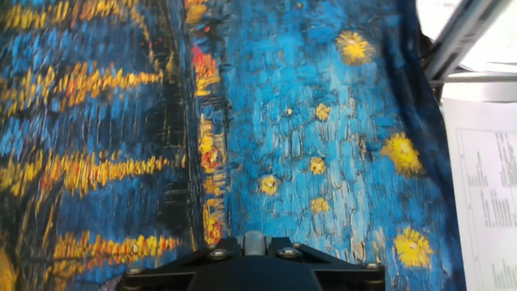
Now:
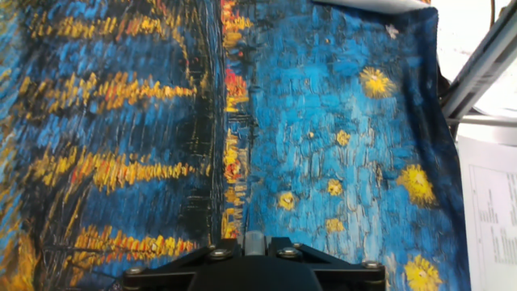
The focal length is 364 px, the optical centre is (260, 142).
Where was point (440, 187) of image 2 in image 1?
[427, 154]
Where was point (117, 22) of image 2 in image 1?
[70, 6]
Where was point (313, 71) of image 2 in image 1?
[287, 41]
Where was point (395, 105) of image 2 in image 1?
[375, 71]
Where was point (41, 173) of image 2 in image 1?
[8, 183]
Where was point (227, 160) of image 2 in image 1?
[203, 148]
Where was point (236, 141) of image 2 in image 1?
[210, 127]
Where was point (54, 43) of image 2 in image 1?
[3, 37]
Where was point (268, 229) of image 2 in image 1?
[252, 217]
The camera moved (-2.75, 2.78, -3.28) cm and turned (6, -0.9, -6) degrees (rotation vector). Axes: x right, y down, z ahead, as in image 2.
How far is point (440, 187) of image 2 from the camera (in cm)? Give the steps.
Same point in image 1: (427, 154)
Lens distortion: small
Corrected for the turn = (427, 154) rotated by (-6, 0.9, 6) degrees = (432, 211)
Disparity in y = 211 - 187 = 24 px
Pixels from centre = 211 - 142 = 69 px
Depth = (focal length * move down - pixels from centre * move ahead) / disparity = (364 * 2.78 - 69 * (-3.28)) / 24 = (1011.92 - (-226.32)) / 24 = 1238.24 / 24 = 51.6 cm
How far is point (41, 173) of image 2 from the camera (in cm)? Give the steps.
Same point in image 1: (8, 183)
Lens distortion: small
Corrected for the turn = (8, 183) rotated by (-6, 0.9, 6) degrees = (8, 195)
Disparity in x = 8 - 41 = -33 px
Pixels from centre = 8 - 260 = -252 px
Depth = (focal length * move right - pixels from centre * move ahead) / disparity = (364 * (-2.75) - (-252) * (-3.28)) / (-33) = (-1001 - 826.56) / (-33) = -1827.56 / (-33) = 55.4 cm
